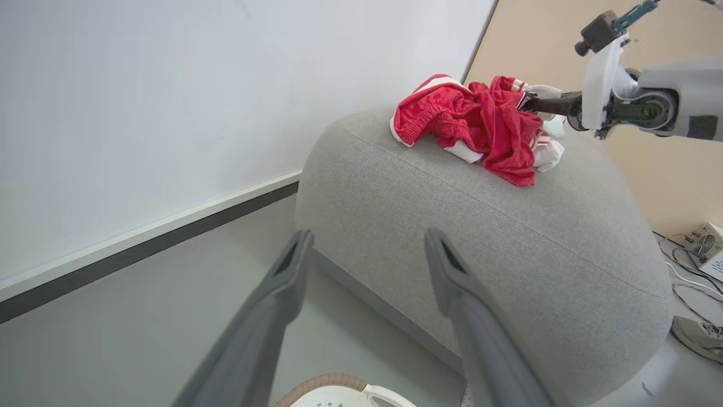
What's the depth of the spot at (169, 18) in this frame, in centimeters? about 36.0 cm
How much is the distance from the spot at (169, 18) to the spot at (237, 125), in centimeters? about 20.5 cm
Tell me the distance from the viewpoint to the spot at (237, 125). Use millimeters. about 543 mm
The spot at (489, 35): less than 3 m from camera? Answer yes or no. yes
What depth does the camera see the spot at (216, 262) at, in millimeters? about 556 mm
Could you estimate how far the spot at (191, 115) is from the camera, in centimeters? about 45.6 cm
